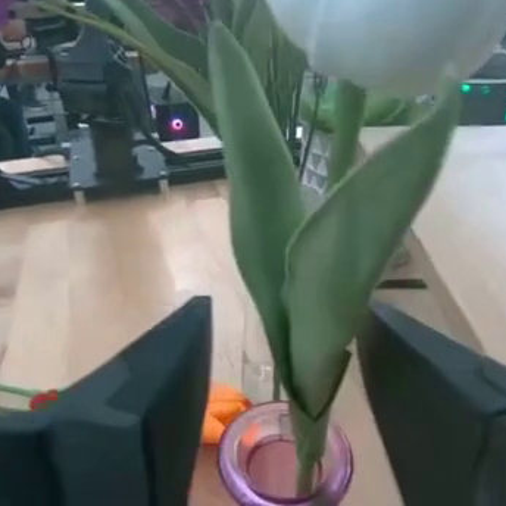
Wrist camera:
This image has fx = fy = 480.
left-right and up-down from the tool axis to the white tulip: 0.5 in right, then 2.4 in up
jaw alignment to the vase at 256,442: 0.3 in left, then 1.5 in down
